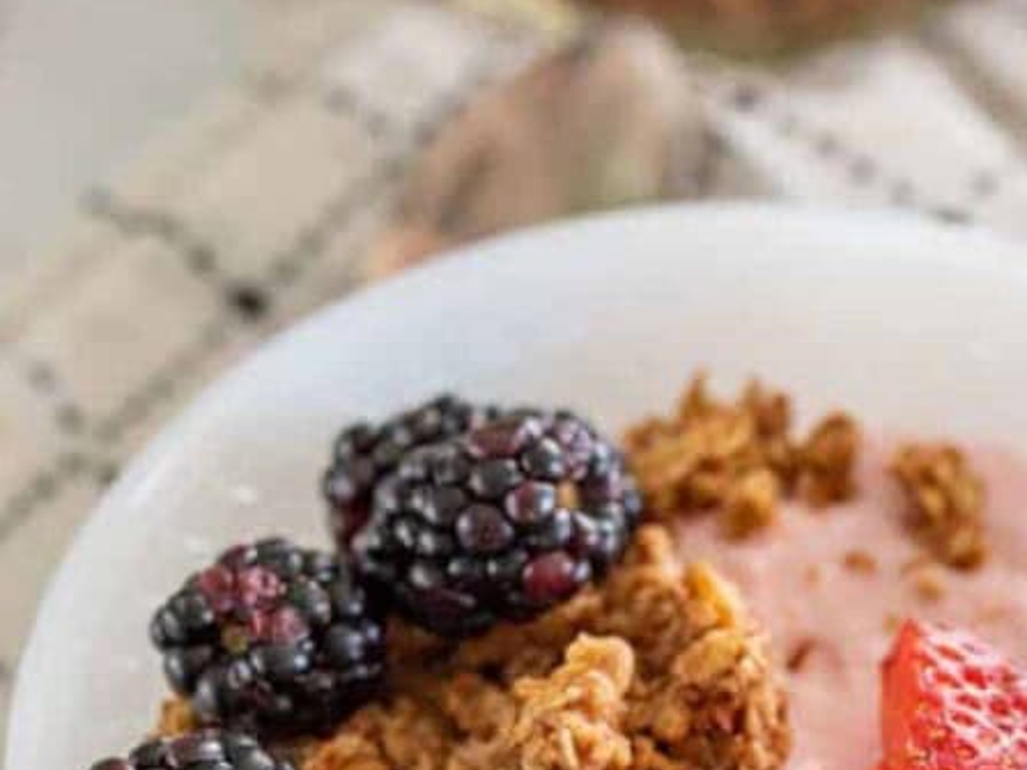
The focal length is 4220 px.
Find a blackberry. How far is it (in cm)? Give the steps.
Pixel: (499, 520)
Edges: (366, 573), (626, 470)
Size in the image = √((626 − 366)² + (573 − 470)²) = 280 px
Real size ≈ 2.4 cm
Depth = focal length × real size / size in the image = 4220 × 2.4 / 280 = 36.2 cm
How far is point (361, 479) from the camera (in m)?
0.38
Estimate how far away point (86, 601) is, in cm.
38.2
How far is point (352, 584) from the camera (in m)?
0.37
